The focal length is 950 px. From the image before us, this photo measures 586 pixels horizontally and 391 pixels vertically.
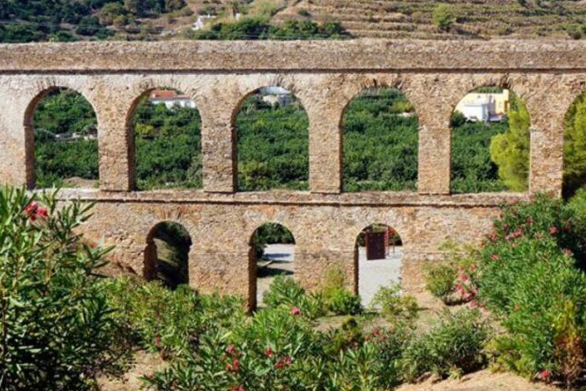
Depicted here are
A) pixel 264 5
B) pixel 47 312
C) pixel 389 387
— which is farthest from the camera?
pixel 264 5

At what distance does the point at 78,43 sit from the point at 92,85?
799 mm

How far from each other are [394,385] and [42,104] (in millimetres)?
34511

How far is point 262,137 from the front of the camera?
37455 mm

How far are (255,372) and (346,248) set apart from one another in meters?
11.5

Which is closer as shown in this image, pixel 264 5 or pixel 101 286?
pixel 101 286

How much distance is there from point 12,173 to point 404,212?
24.6ft

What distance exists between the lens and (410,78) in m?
17.0

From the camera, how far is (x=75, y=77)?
18.0 m

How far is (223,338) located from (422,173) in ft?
37.6

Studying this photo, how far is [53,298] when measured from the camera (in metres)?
5.76

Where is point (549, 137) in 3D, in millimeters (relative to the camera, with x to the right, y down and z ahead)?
(4582, -1036, 16873)

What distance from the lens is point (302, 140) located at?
36.3m

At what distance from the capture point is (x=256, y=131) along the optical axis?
38.5m

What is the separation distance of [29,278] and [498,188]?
80.2ft

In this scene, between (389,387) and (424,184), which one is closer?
(389,387)

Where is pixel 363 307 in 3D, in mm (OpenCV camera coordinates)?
(1262, 1989, 16946)

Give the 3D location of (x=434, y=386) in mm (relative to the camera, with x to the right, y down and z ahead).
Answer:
(1604, 2167, 10771)

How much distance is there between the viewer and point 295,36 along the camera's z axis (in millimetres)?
42131

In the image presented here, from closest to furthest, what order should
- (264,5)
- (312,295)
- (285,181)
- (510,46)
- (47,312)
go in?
1. (47,312)
2. (312,295)
3. (510,46)
4. (285,181)
5. (264,5)

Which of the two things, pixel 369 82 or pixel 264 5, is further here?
pixel 264 5

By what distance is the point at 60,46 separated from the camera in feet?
58.8

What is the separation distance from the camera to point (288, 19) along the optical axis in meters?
46.0
